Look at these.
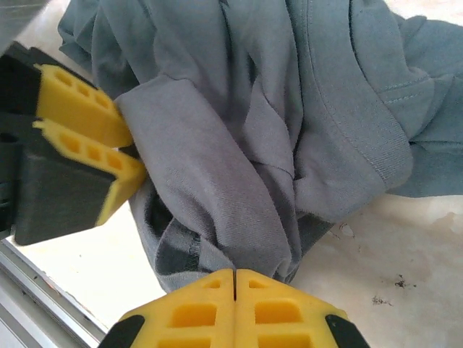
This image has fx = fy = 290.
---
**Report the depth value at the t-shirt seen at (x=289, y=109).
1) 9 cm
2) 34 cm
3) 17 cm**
3

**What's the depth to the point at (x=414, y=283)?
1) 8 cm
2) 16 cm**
2

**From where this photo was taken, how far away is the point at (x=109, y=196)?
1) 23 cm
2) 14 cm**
2

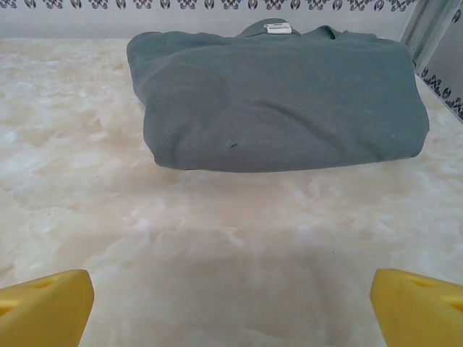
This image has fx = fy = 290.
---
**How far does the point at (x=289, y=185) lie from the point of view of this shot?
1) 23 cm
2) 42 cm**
1

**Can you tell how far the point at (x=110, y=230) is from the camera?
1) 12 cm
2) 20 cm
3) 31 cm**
2

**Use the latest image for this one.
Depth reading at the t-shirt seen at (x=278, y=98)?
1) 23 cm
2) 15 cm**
1

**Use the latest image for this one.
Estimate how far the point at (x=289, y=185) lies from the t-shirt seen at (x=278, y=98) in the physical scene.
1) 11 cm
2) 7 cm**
2

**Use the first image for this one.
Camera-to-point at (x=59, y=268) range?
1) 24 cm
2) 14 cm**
1

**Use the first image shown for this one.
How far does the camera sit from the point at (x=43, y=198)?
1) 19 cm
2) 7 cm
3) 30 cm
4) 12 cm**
4

